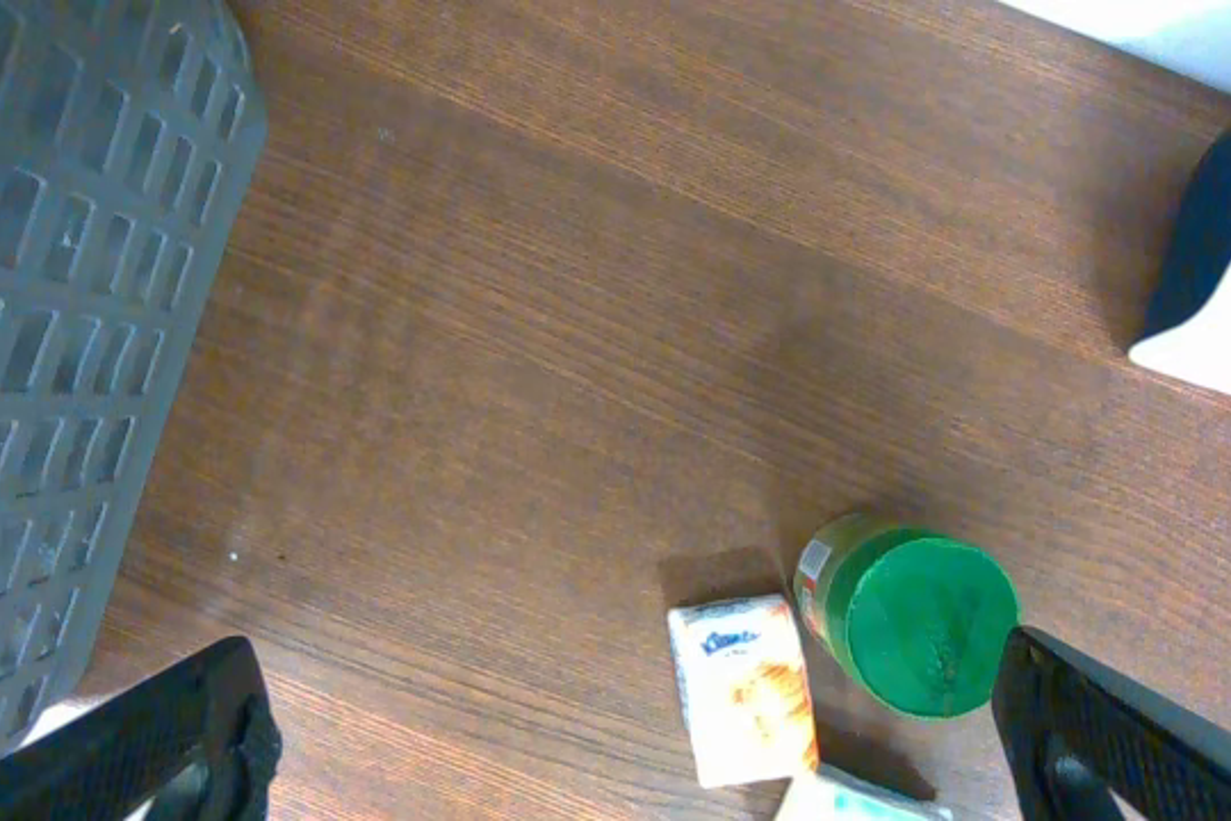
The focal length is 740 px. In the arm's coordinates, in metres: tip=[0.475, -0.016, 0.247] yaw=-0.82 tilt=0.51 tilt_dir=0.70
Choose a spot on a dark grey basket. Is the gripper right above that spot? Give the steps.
Dark grey basket: pixel (83, 106)
Where the gripper would land: (618, 514)
Offset right in the image ≈ -0.161 m
Offset up in the image ≈ 0.131 m
Image right, in the arm's axes = (cos(yaw), sin(yaw)) = (cos(-0.82), sin(-0.82)) = (0.682, -0.731)
Image up, in the arm's axes = (-sin(yaw), cos(yaw)) = (0.731, 0.682)
Move = offset right × image right + offset up × image up = -0.161 × (0.682, -0.731) + 0.131 × (0.731, 0.682) = (-0.014, 0.207) m
Goal = tip + move = (0.475, -0.016) + (-0.014, 0.207) = (0.461, 0.191) m
Distance to move = √((-0.014)² + 0.207²) = 0.207 m
Lined up (within 0.02 m)? 0.207 ≥ 0.02, so no
